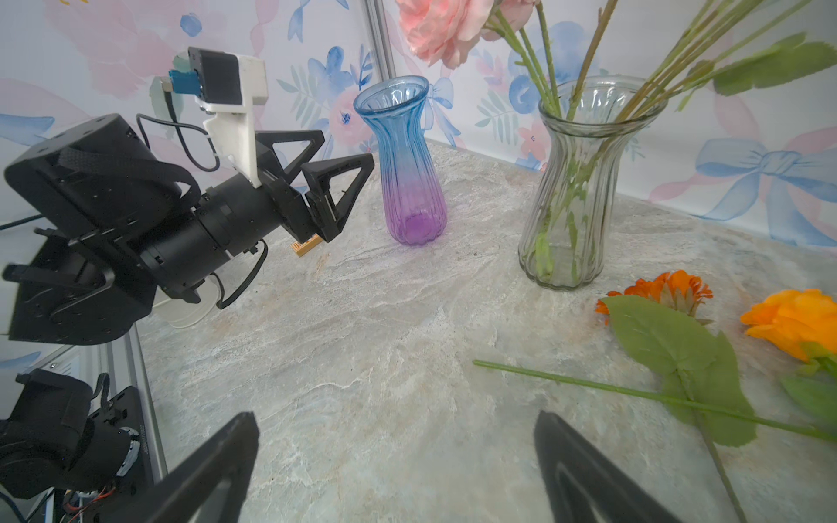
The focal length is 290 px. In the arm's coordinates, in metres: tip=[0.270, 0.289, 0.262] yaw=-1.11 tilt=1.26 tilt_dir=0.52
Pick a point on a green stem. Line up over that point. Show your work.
Green stem: at (588, 384)
Going straight down, the gripper lands: below the image
Offset right in the image ≈ 0.154 m
Offset up in the image ≈ 0.106 m
Image right, in the arm's axes = (cos(yaw), sin(yaw)) = (cos(-1.11), sin(-1.11)) = (0.445, -0.896)
Image up, in the arm's axes = (-sin(yaw), cos(yaw)) = (0.896, 0.445)
Move = offset right · image right + offset up · image up = 0.154 · (0.445, -0.896) + 0.106 · (0.896, 0.445) = (0.164, -0.091) m
New position = tip + move = (0.270, 0.289) + (0.164, -0.091) = (0.434, 0.198) m
Length of the move = √(0.164² + (-0.091)²) = 0.188 m
Lined up before moving (within 0.02 m)? 0.188 ≥ 0.02, so no
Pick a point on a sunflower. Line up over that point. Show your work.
Sunflower: at (671, 290)
Going straight down, the gripper lands: below the image
Offset right in the image ≈ 0.246 m
Offset up in the image ≈ 0.165 m
Image right, in the arm's axes = (cos(yaw), sin(yaw)) = (cos(-1.11), sin(-1.11)) = (0.445, -0.896)
Image up, in the arm's axes = (-sin(yaw), cos(yaw)) = (0.896, 0.445)
Move = offset right · image right + offset up · image up = 0.246 · (0.445, -0.896) + 0.165 · (0.896, 0.445) = (0.257, -0.147) m
New position = tip + move = (0.270, 0.289) + (0.257, -0.147) = (0.527, 0.142) m
Length of the move = √(0.257² + (-0.147)²) = 0.296 m
Lined up before moving (within 0.02 m)? 0.296 ≥ 0.02, so no
